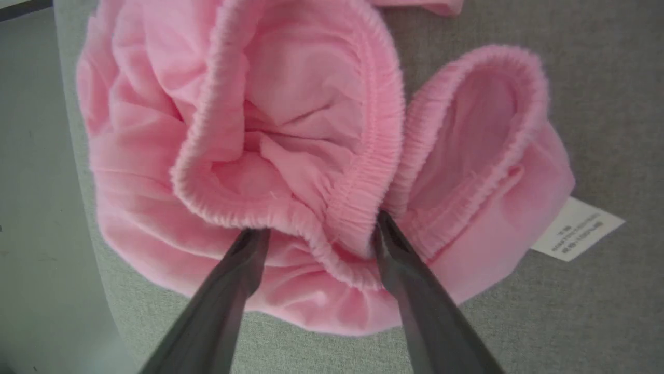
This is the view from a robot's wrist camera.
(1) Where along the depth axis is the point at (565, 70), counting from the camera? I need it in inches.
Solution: 4.4 inches
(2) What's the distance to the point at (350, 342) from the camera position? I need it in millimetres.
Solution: 152 millimetres
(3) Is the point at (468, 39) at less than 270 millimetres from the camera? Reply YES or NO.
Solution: YES
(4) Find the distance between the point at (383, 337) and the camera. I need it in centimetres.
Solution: 14.5 centimetres
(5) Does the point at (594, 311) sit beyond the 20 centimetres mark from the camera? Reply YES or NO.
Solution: NO
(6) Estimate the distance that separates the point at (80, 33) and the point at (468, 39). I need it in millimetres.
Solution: 219 millimetres
